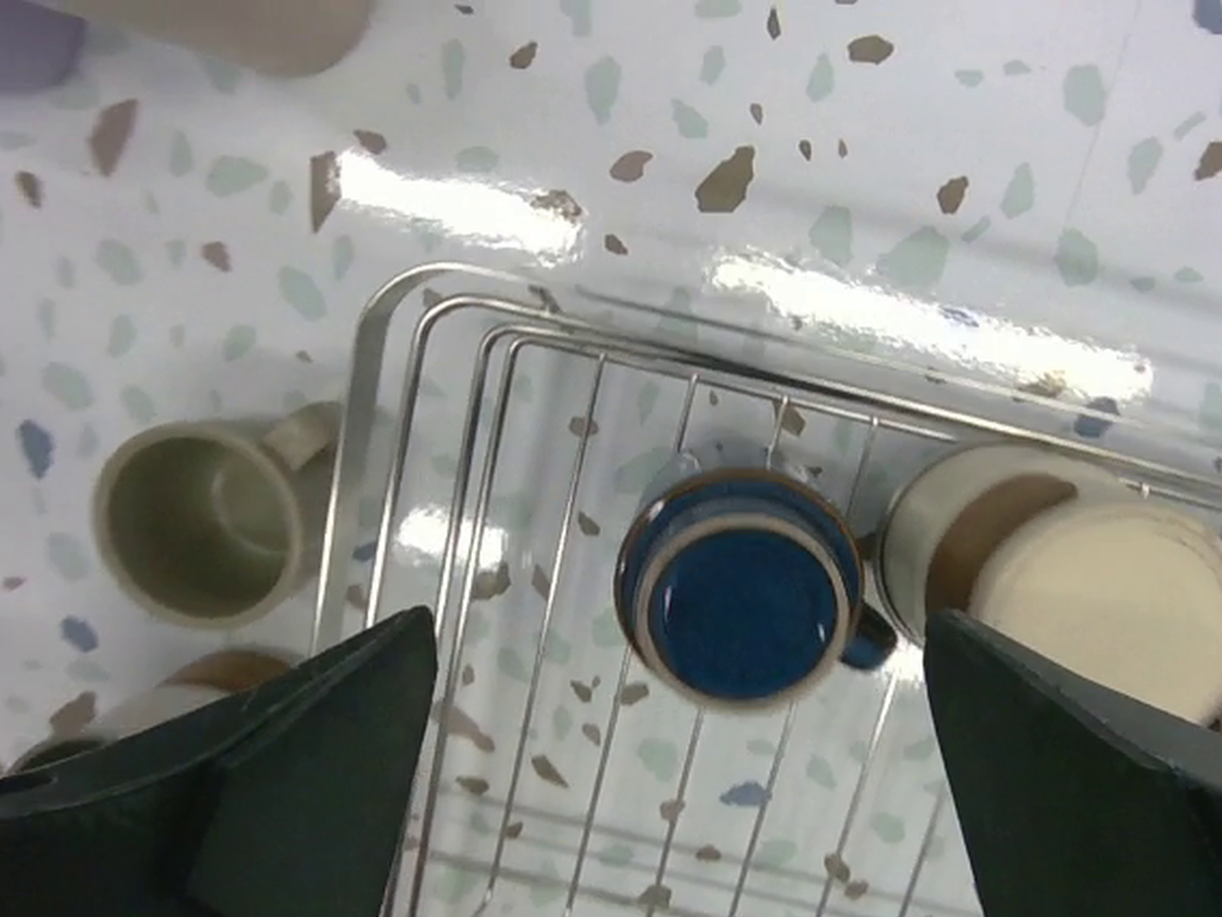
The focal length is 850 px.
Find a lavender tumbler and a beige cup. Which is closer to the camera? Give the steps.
Lavender tumbler: at (35, 52), depth ≈ 26.5 cm
Beige cup: at (211, 506), depth ≈ 30.0 cm
Comparison: 26.5 < 30.0
Closer to the camera: lavender tumbler
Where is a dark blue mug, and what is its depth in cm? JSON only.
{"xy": [739, 586], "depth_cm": 19.8}
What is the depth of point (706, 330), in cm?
28.9
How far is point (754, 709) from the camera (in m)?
0.21
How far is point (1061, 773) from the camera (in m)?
0.09
